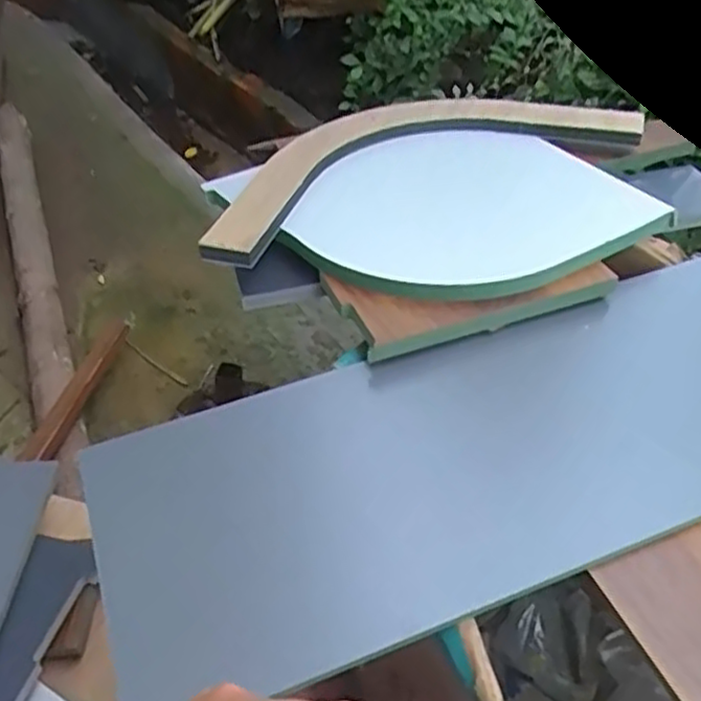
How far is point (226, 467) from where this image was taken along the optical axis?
61.9 cm

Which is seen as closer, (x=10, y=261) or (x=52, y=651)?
(x=52, y=651)

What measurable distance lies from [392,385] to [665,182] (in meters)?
0.487

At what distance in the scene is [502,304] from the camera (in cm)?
65.0

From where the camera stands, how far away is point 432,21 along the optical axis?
5.179ft

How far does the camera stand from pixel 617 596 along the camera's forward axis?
1.570 ft

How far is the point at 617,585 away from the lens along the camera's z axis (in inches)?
19.08

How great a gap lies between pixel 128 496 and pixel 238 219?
0.272 metres

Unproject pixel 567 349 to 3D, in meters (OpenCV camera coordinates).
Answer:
(0.196, 0.000, 0.667)

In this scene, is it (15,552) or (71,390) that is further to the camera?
(71,390)

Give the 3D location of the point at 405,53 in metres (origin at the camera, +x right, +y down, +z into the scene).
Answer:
(0.129, -0.696, 1.737)

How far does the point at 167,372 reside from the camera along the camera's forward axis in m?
1.399

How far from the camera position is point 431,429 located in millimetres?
655

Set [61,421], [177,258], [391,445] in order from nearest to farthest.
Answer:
[391,445] → [61,421] → [177,258]

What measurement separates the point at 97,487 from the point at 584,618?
0.744 m

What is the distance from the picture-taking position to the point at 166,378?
1.394 meters

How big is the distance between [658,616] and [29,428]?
107.6 cm

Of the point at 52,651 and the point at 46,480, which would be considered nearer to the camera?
the point at 52,651

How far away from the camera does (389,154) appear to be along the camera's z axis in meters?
0.829

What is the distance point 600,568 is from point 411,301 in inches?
10.62

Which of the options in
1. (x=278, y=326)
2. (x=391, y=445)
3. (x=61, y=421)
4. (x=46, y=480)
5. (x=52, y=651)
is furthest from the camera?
(x=278, y=326)

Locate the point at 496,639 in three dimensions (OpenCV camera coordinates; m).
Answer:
(0.198, 0.392, 1.004)

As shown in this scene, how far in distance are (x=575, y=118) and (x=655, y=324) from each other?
0.301 meters
